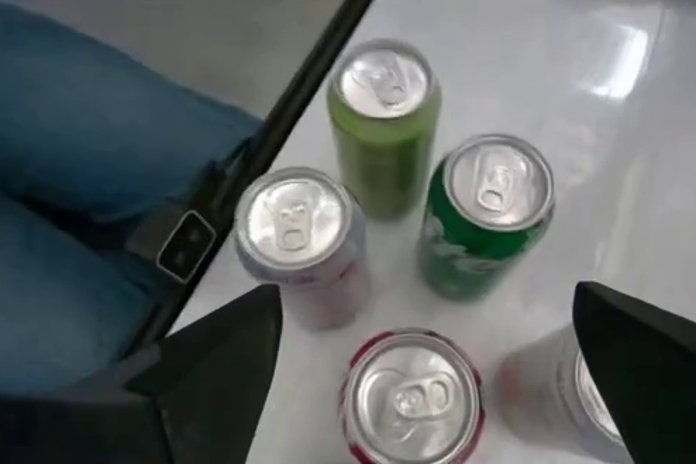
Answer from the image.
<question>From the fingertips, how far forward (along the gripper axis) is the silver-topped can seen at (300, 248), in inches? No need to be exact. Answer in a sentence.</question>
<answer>Moving straight along its axis, the tool tip reaches the level of the silver-topped can seen at (300, 248) after 4 in.</answer>
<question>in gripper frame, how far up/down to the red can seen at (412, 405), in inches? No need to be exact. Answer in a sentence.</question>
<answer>The gripper's vertical error to the red can seen at (412, 405), expressed in its own frame, is 3 in down.</answer>
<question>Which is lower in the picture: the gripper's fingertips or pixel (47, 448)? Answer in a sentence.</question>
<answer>Pixel (47, 448) is lower in the picture.</answer>
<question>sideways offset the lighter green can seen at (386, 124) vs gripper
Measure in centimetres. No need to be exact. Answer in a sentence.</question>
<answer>Centering the tool tip on the lighter green can seen at (386, 124) calls for a sideways translation of 1 cm to the left.</answer>
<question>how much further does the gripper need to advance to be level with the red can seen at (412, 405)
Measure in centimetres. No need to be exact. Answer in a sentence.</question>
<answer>In the pointing direction, the distance still to close between the jaws and the red can seen at (412, 405) is 6 cm.</answer>
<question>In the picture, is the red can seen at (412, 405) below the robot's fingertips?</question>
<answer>Yes.</answer>
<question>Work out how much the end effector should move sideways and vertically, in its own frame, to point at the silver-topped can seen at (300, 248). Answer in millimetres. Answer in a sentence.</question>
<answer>The sideways and vertical offset from the gripper's axis to the silver-topped can seen at (300, 248) is 50 mm to the left and 25 mm down.</answer>
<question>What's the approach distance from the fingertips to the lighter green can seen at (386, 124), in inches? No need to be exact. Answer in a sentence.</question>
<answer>The remaining forward travel before the fingers are even with the lighter green can seen at (386, 124) is 6 in.</answer>
